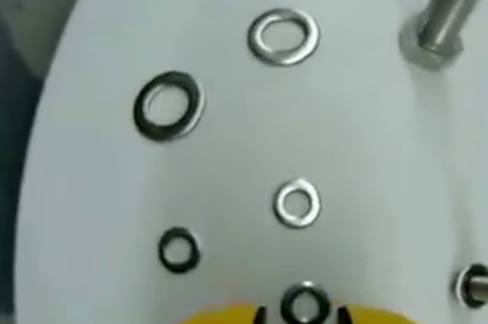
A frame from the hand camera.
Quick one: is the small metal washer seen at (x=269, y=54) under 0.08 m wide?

Yep

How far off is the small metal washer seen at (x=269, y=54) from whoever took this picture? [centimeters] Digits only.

16

